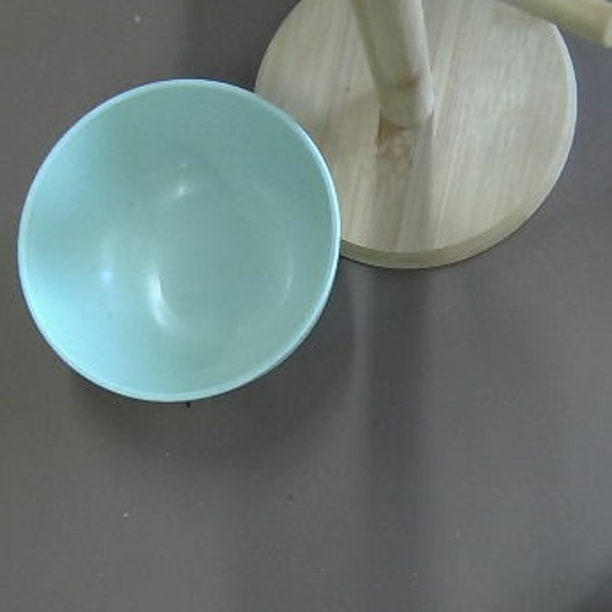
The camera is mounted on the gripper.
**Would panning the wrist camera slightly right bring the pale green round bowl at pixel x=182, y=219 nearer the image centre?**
No

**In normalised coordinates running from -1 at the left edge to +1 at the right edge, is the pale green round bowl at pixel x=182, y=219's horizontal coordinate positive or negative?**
Negative

